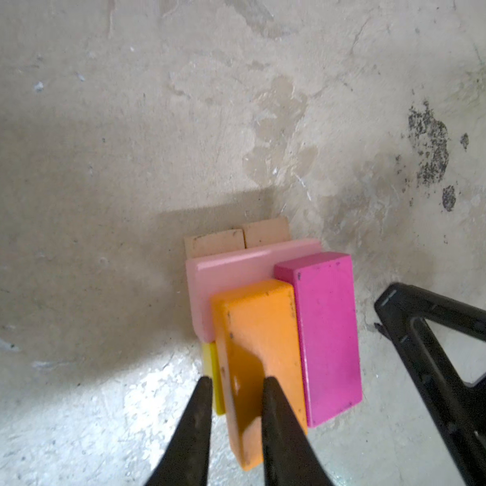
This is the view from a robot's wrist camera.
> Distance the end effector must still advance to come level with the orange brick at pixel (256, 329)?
Roughly 1.0 cm.
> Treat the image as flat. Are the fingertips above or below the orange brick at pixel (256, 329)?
Below.
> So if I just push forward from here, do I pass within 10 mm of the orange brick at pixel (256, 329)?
No.
